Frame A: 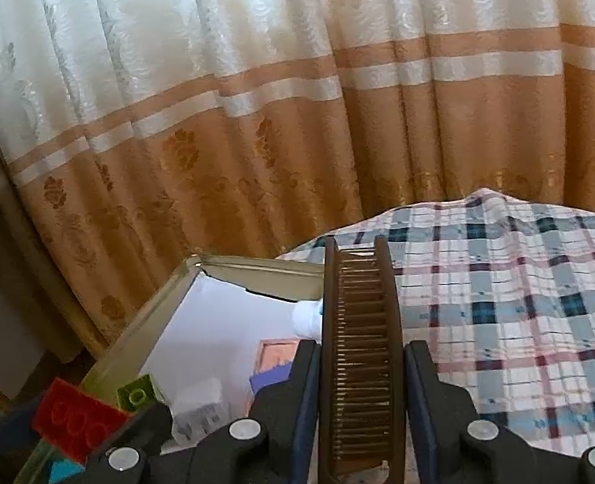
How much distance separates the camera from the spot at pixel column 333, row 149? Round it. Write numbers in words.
Sixty-one centimetres.
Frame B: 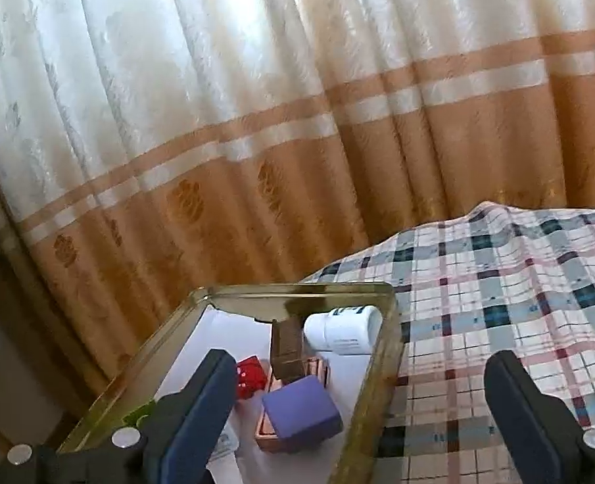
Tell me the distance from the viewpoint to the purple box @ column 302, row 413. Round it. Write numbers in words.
Twenty-two centimetres.
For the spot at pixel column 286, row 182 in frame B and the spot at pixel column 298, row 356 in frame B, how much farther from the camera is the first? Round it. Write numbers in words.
Thirty-nine centimetres.
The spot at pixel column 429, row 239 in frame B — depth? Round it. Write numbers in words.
Forty-two centimetres.
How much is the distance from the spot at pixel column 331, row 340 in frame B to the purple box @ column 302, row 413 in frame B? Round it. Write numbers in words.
Seven centimetres.
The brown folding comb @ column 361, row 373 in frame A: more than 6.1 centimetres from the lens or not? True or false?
True.
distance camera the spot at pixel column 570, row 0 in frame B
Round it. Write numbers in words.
Thirty-nine centimetres.
